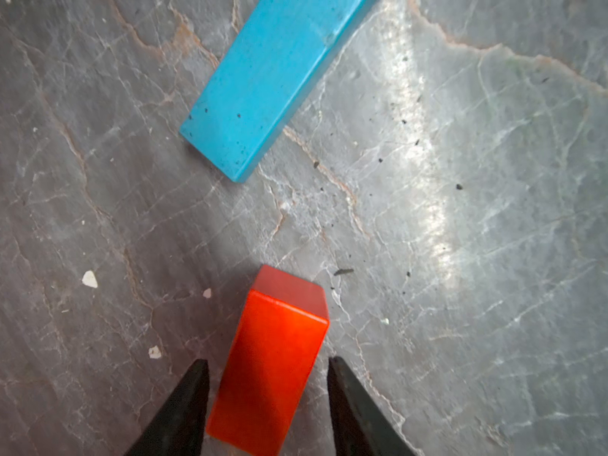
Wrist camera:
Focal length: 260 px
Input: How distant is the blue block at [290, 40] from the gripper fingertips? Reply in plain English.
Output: The blue block at [290, 40] is located 11.1 cm from the end effector's fingertips.
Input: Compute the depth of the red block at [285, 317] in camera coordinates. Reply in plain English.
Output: The red block at [285, 317] is at a depth of 8.6 cm.
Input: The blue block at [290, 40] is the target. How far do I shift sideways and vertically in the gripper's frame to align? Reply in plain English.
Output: Aligning the claw with the blue block at [290, 40] in the gripper's own frame takes 0.7 cm to the right and 10.2 cm up.
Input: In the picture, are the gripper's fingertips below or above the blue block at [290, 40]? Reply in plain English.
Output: The gripper's fingertips appear below the blue block at [290, 40] in the picture.
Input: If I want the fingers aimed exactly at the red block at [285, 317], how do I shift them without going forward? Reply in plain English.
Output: Relative to where the gripper currently aims, the red block at [285, 317] lies 0.5 cm to the right and 2.3 cm up.
